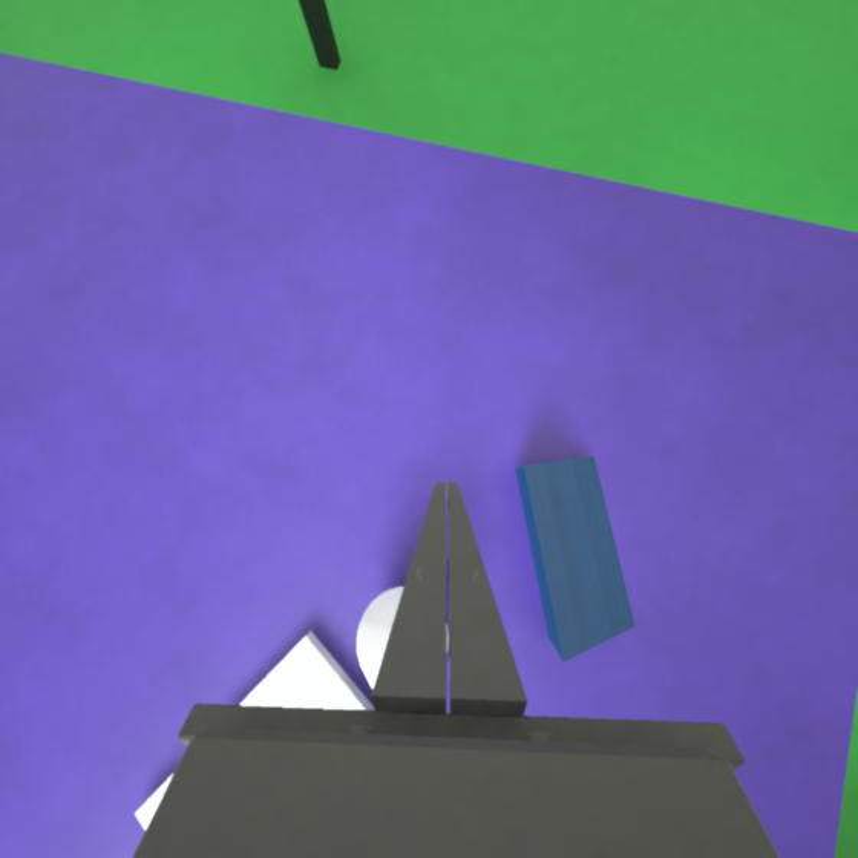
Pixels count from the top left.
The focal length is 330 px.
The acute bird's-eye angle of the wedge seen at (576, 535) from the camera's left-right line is 81 degrees.
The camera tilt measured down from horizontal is 79 degrees.
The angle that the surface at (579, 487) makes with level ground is 28 degrees.
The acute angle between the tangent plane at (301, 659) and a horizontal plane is 0 degrees.
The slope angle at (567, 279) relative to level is 0 degrees.
